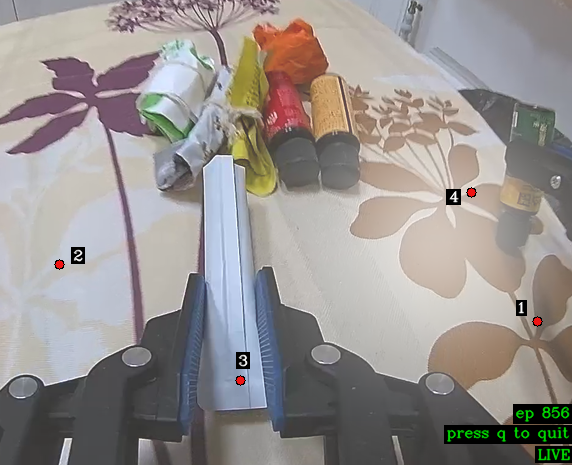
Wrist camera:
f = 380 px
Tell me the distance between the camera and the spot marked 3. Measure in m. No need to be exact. 0.11 m.
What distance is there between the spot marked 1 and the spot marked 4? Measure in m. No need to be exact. 0.08 m.
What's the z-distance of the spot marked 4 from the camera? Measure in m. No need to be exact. 0.20 m.
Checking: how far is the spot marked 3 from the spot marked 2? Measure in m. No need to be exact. 0.09 m.
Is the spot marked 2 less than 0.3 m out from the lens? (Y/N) Y.
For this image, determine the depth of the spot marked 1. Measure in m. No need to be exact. 0.15 m.
